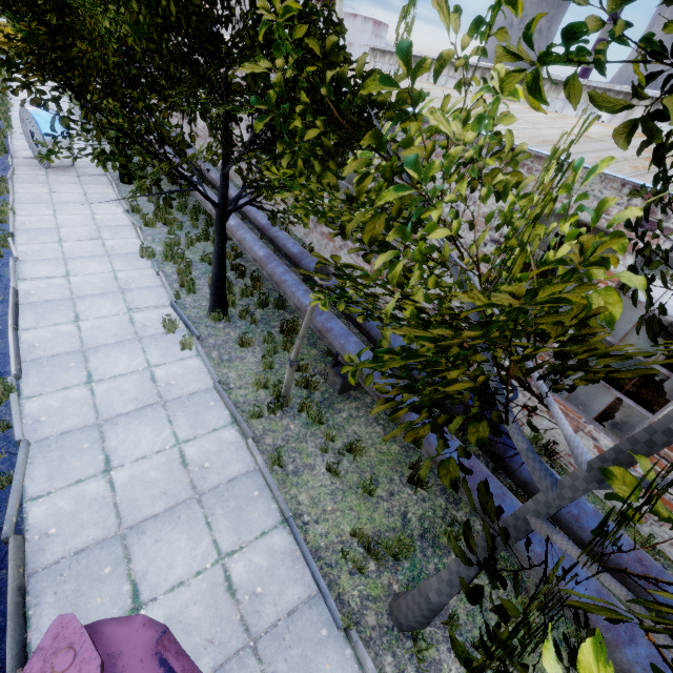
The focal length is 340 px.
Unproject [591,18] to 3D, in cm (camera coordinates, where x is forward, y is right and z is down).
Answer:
(120, 91, -113)

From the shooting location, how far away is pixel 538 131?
7477 mm

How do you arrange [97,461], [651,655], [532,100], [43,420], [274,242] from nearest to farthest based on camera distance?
1. [532,100]
2. [651,655]
3. [97,461]
4. [43,420]
5. [274,242]

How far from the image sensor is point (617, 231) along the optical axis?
5.57ft

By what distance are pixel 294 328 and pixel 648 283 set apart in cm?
662

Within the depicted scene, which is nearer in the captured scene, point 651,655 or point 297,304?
point 651,655

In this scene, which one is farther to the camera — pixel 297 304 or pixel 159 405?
pixel 297 304

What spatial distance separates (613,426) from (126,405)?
10.8 m

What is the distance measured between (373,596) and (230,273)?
8701mm

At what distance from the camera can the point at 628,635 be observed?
3.71 meters

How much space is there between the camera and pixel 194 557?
4520mm

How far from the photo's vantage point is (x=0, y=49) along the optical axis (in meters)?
4.12

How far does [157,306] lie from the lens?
8.37 meters

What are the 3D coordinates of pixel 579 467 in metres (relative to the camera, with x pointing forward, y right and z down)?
(2.37, 1.71, 0.92)

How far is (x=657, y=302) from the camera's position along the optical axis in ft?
52.2

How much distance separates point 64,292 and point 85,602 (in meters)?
6.87

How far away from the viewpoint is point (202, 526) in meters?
4.83

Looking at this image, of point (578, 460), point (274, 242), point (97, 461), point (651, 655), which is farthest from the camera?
point (274, 242)

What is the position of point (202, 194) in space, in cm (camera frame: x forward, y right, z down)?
(655, -261, -277)

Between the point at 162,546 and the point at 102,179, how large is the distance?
49.7 ft

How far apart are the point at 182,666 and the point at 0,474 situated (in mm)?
4897

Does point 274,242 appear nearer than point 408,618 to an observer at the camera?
No

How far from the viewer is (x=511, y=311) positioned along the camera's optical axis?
1.26 meters
